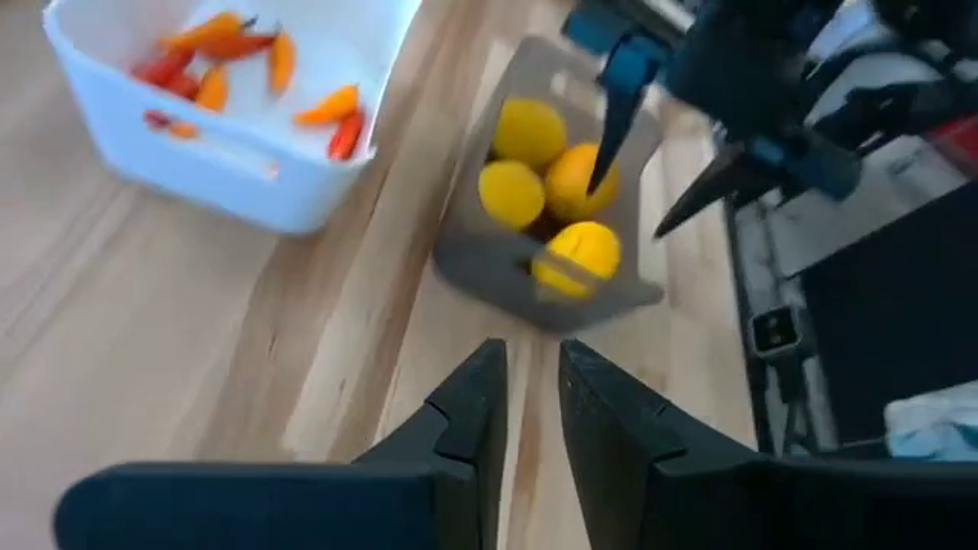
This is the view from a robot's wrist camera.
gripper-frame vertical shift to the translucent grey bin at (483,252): Down: 3.3 centimetres.
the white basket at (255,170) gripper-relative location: Left: 12.6 centimetres, up: 2.4 centimetres, forward: 14.6 centimetres.
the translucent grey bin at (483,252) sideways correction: Left: 1.6 centimetres.
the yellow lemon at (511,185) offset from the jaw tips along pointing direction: 24.1 centimetres.
